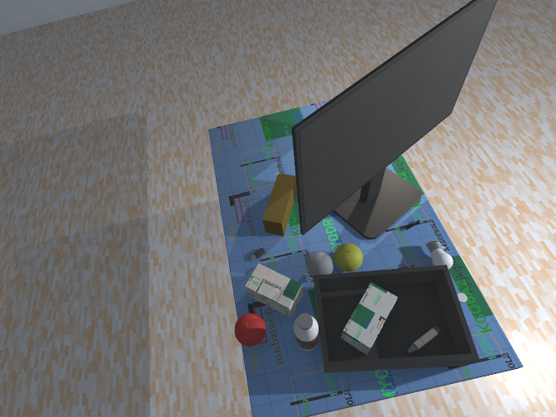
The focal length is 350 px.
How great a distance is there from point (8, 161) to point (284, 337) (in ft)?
7.755

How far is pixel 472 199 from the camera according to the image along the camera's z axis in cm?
175.3

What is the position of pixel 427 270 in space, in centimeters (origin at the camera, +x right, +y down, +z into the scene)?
(33.8, 14.1, 81.7)

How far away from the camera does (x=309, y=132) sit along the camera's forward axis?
571 millimetres

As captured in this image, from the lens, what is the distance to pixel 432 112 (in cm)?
87.6

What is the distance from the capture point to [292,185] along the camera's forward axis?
0.989m

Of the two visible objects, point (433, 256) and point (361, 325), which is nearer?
point (361, 325)

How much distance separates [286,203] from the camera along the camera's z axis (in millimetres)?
958

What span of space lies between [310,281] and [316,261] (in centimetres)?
7.2

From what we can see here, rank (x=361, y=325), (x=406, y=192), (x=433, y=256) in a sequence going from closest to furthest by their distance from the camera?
1. (x=361, y=325)
2. (x=433, y=256)
3. (x=406, y=192)

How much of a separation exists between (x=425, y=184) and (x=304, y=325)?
1.371m

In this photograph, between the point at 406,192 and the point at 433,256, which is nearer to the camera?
the point at 433,256

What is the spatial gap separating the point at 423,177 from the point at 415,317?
1178 millimetres

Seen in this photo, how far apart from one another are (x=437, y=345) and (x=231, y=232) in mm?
578

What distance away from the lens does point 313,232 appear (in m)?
0.981

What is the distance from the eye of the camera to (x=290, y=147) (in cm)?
116.2

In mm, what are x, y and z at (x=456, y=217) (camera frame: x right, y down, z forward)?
(841, 41, 1710)

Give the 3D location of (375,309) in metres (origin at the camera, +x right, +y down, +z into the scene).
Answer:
(0.212, 0.219, 0.780)

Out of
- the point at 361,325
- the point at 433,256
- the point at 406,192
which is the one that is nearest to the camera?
the point at 361,325

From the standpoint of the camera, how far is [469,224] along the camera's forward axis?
1.682 meters

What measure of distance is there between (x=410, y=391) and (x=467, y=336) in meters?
0.164

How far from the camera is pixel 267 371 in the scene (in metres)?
0.799
